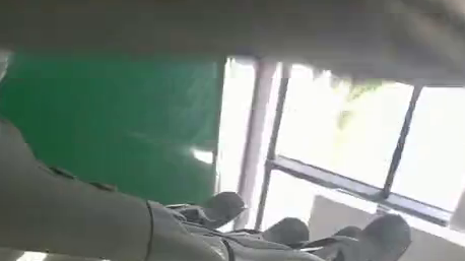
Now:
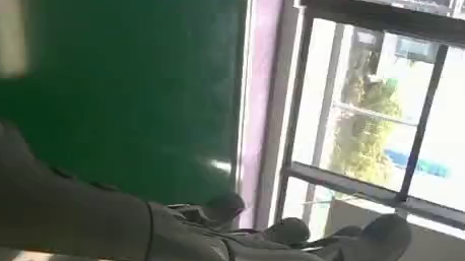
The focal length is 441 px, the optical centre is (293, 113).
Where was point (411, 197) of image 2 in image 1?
[394, 194]
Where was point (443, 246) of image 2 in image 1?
[423, 244]
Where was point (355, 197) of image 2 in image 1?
[338, 192]
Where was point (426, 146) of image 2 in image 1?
[410, 144]
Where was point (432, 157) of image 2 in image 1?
[415, 156]
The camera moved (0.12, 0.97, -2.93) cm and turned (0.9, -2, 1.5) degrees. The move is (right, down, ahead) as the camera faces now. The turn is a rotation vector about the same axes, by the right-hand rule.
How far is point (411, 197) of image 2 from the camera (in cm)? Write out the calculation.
Match in image 1: (394, 194)
Lens distortion: small
With the camera's turn undone = (394, 194) rotated by (-0.9, 2, -1.5) degrees = (413, 199)
Disparity in x = 413 - 411 = 2 px, too small to triangulate
Depth ≈ 265.9 cm
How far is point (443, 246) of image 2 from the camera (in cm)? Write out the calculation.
Match in image 1: (423, 244)
Lens distortion: small
With the camera's turn undone = (423, 244) rotated by (-0.9, 2, -1.5) degrees = (444, 249)
Disparity in y = 249 - 246 = 3 px, too small to triangulate
Depth ≈ 251.7 cm
